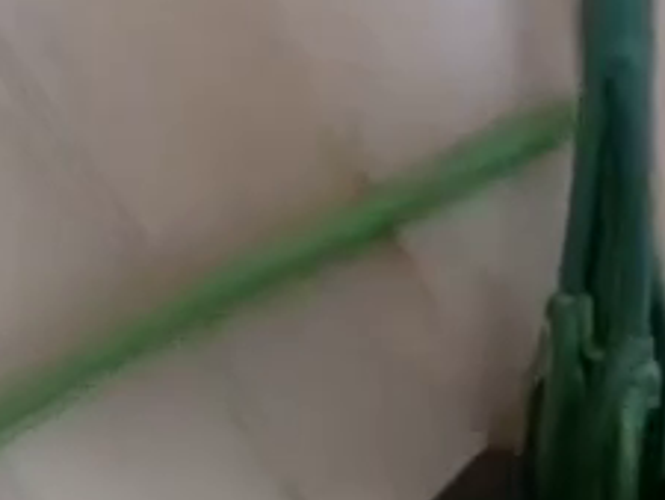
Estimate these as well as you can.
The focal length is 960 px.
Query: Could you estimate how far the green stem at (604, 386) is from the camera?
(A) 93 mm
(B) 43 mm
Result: A
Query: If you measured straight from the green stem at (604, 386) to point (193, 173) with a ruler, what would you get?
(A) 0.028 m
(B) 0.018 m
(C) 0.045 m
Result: C
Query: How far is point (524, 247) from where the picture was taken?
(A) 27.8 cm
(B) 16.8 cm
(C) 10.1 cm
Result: C
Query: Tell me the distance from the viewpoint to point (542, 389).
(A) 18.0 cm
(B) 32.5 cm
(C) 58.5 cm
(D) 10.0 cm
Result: D
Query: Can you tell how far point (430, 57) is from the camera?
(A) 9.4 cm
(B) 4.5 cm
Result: A
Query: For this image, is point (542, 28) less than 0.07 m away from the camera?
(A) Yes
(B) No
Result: B
